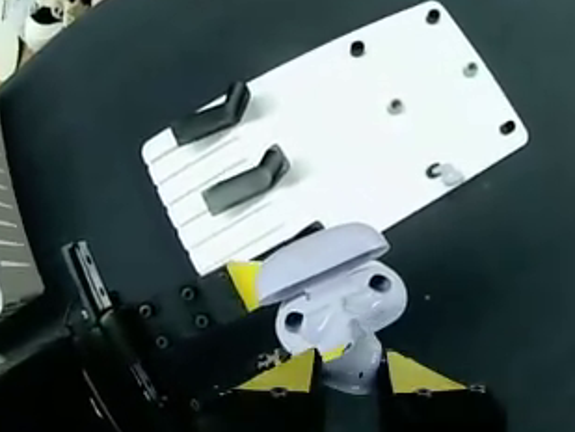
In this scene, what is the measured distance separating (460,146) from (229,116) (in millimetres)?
187

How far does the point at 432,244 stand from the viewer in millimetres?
299

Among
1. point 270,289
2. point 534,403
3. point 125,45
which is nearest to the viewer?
point 270,289

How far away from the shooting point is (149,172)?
316mm

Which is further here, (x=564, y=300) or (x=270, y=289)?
(x=564, y=300)

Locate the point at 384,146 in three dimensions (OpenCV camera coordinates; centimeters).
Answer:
(7.6, -5.5, 30.1)

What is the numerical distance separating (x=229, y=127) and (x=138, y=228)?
0.115m

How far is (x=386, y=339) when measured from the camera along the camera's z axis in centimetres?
29.7

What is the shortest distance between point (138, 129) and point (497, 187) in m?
0.317

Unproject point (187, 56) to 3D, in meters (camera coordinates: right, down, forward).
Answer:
(-0.096, -0.142, 0.330)

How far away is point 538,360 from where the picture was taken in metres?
0.284

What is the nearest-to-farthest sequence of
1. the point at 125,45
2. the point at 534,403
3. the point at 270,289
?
the point at 270,289, the point at 534,403, the point at 125,45

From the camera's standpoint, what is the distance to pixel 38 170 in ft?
1.104

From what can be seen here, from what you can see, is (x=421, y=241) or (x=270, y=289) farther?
(x=421, y=241)

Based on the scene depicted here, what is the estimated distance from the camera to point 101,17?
0.345m

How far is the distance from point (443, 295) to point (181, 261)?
0.707 feet

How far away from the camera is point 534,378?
0.283 m

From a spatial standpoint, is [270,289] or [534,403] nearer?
[270,289]

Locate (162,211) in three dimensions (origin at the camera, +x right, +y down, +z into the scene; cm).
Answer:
(-10.5, -0.3, 32.0)

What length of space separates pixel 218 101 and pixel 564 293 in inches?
13.88

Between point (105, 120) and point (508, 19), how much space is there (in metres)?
0.402

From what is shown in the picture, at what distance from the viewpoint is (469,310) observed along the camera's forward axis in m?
0.293

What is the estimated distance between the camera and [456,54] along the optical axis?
0.991 ft
